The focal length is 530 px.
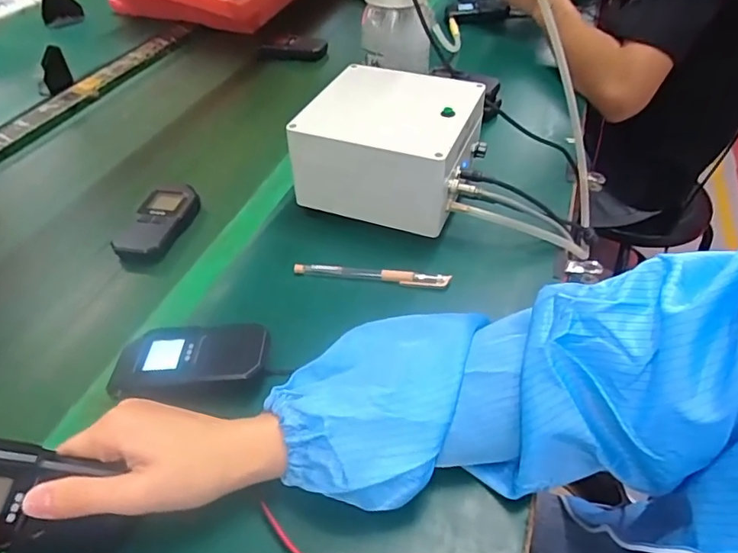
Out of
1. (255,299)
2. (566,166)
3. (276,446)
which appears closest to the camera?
(276,446)

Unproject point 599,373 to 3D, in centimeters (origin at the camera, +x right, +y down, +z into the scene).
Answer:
(14.3, 6.0, 32.6)

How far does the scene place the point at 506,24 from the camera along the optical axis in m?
0.96

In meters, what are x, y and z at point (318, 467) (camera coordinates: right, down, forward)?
(-0.031, 0.118, 0.328)

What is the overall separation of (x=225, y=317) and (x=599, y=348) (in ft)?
0.99

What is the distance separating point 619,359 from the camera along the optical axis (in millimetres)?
315

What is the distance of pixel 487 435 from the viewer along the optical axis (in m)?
0.35

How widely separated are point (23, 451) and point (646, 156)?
908 mm

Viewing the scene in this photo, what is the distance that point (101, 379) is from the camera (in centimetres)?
42.3

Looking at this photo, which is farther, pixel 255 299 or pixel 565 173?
pixel 565 173

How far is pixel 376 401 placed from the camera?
0.33m

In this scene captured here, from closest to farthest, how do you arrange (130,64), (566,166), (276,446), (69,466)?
(69,466) → (276,446) → (566,166) → (130,64)

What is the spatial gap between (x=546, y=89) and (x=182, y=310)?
62.5 centimetres

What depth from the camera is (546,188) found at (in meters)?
0.63

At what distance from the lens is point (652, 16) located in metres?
0.67

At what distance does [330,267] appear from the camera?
20.00 inches

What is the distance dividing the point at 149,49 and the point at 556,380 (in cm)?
86.2

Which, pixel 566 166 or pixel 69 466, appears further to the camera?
pixel 566 166

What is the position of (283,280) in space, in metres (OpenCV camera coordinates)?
(-0.082, 0.004, 0.505)

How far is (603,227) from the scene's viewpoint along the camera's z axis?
3.242ft

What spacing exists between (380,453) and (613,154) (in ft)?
2.38

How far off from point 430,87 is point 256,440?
0.41 metres

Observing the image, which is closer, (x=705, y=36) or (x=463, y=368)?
(x=463, y=368)
